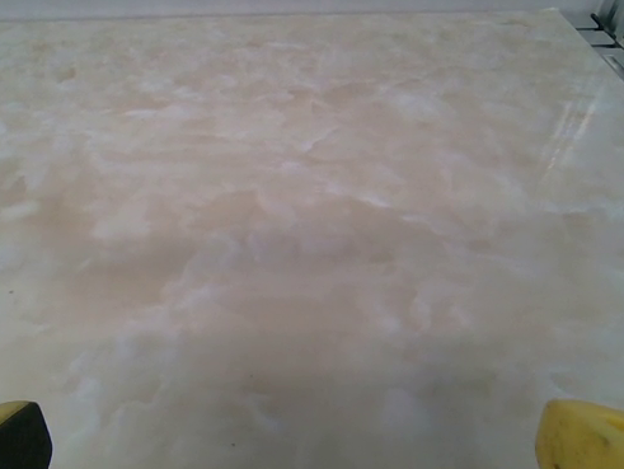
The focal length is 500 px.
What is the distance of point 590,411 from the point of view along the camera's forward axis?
83mm

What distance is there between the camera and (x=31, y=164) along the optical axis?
26.4cm

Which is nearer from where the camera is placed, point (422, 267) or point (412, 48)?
point (422, 267)

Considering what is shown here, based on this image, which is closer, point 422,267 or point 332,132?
point 422,267

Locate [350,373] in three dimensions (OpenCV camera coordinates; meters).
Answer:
(0.014, 0.052, 0.186)

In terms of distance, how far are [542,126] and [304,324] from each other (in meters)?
0.196

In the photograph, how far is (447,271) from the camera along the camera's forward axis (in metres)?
0.221

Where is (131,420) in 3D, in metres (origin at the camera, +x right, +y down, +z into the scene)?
(-0.063, 0.065, 0.172)

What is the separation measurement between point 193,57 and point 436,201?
203mm

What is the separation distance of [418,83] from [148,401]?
0.831 ft

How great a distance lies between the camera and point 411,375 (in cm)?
18.7

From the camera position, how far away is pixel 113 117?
29.5 centimetres

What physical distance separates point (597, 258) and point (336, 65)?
7.98 inches

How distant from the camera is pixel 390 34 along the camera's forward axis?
373 mm

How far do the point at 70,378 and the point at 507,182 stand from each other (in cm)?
22.3

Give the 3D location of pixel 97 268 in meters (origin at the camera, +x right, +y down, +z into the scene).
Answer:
(-0.095, 0.015, 0.216)

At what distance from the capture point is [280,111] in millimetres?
303

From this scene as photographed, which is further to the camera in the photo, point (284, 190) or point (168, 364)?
point (284, 190)

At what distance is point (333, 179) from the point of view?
0.261 metres

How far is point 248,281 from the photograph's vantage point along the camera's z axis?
214mm

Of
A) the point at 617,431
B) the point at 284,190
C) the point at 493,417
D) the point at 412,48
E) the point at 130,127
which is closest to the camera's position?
the point at 617,431

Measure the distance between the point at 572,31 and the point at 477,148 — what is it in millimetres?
180

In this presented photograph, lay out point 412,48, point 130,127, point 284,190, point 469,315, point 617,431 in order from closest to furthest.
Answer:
point 617,431
point 469,315
point 284,190
point 130,127
point 412,48
